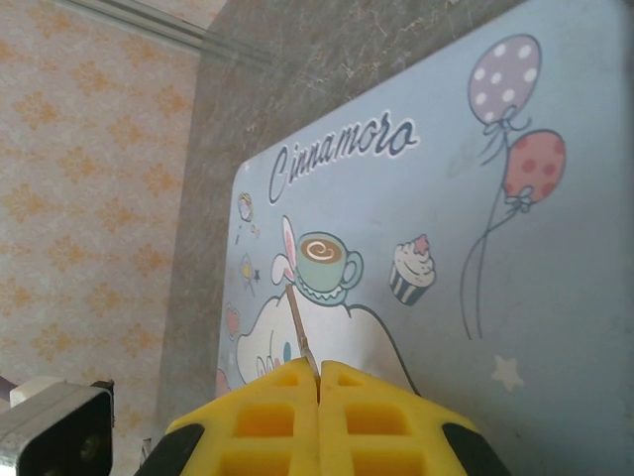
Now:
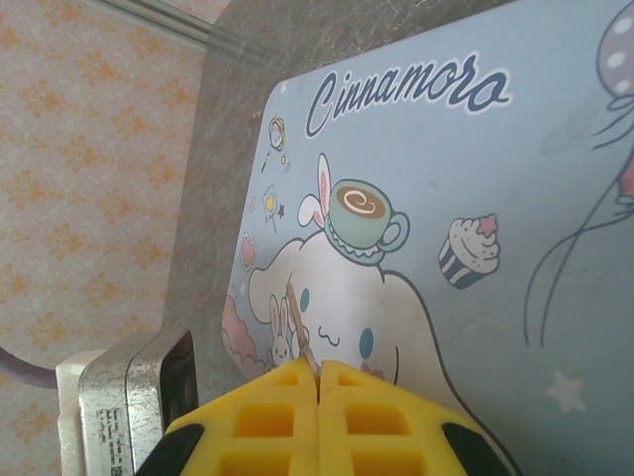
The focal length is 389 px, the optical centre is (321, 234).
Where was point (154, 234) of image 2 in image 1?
[154, 242]
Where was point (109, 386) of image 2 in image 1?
moved
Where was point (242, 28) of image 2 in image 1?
[234, 36]
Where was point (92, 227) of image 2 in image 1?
[93, 237]
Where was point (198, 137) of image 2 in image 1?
[195, 145]
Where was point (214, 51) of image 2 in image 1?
[208, 57]
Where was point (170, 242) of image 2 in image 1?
[171, 249]
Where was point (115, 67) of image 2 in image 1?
[109, 77]
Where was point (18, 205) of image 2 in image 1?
[18, 219]
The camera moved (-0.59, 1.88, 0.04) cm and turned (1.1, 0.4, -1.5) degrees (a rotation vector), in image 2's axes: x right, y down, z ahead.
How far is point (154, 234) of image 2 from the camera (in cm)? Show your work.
Match in image 1: (154, 242)
Lens distortion: small
With the camera's turn undone = (154, 242) rotated by (-1.1, -0.4, 1.5) degrees = (150, 245)
Parallax in y = 245 − 234 = 11 px
Pixels from centre = 245 − 234 = 11 px
Depth = (focal length × move down − pixels from centre × move ahead) / parallax = (389 × 1.88 − 11 × 0.04) / 11 = (731.32 − 0.44) / 11 = 730.88 / 11 = 66.4 cm
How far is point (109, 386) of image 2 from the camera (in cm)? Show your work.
Match in image 1: it moved, so can't triangulate
Estimated depth ≈ 10.6 cm
